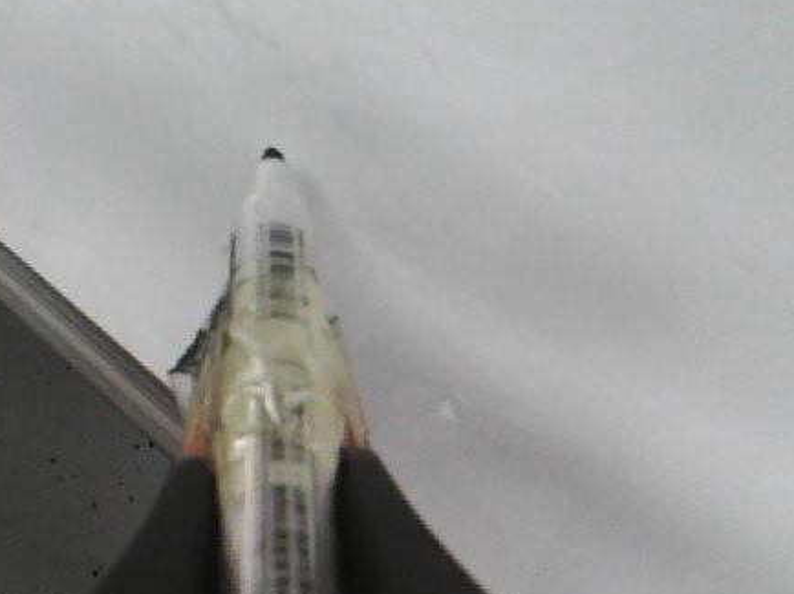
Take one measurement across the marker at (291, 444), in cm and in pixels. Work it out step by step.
Physical size ~ 2.3 cm
Edges: (196, 455), (367, 436)
Size in pixels = sqrt((367 - 196)**2 + (455 - 436)**2) = 172 px
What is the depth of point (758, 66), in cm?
13.3
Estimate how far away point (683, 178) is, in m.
0.146
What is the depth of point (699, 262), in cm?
15.1
